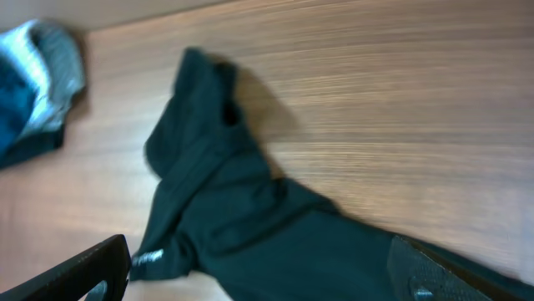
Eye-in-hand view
(1) The garment at (242, 227) sideways from the fingers: how far?
Solution: Around 31 millimetres to the left.
(2) What's the range from the camera to the garment at (242, 227)?
Solution: Around 358 millimetres.
